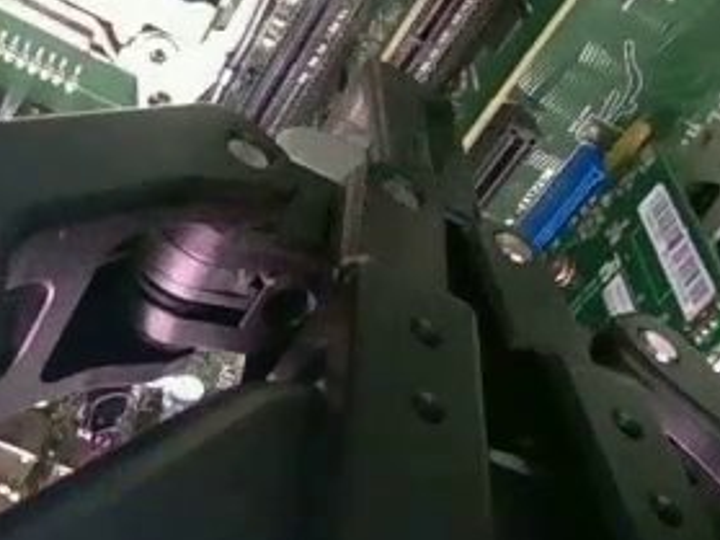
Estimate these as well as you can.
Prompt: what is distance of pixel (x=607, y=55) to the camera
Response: About 20.9 cm.

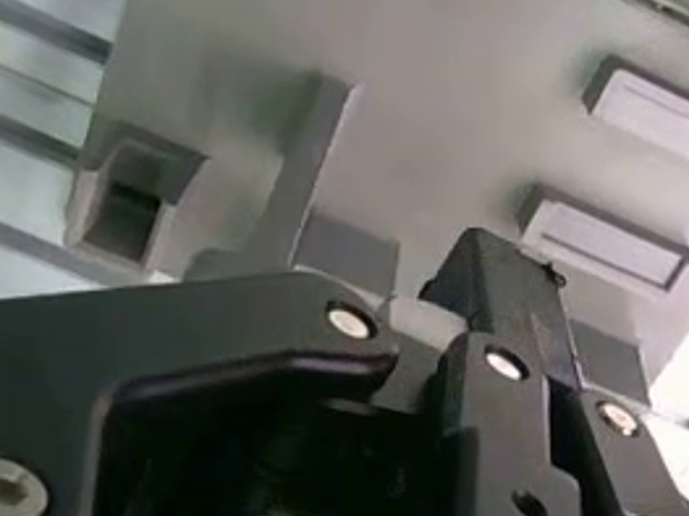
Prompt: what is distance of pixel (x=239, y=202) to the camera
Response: About 35.9 cm.

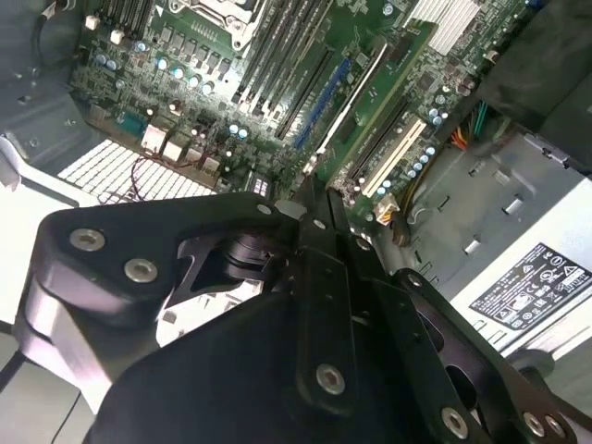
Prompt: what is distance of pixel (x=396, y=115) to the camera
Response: About 32.4 cm.

